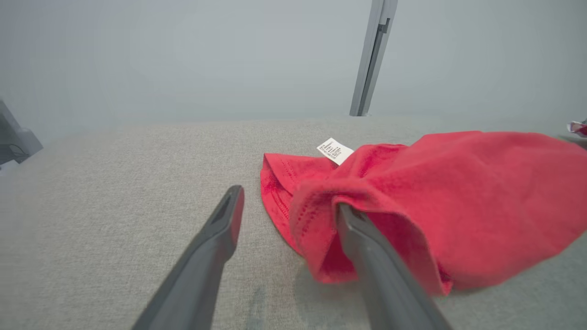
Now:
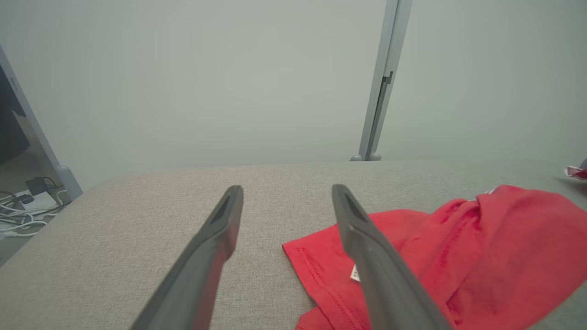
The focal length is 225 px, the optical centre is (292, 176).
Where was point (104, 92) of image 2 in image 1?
[59, 40]
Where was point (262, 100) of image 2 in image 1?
[243, 49]
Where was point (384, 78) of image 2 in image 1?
[380, 26]
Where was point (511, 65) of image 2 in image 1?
[516, 17]
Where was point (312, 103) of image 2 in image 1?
[299, 54]
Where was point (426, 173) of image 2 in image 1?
[423, 126]
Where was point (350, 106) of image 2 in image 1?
[341, 59]
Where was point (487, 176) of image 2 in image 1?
[487, 131]
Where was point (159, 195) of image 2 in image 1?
[119, 150]
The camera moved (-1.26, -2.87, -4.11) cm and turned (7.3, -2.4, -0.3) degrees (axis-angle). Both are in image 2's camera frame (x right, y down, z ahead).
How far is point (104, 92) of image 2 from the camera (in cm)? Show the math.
In image 1: (59, 40)
Lens distortion: too large to triangulate
Depth by eye ≈ 59.3 cm
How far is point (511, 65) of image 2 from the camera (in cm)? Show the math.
In image 1: (516, 17)
Lens distortion: too large to triangulate
Depth by eye ≈ 65.6 cm
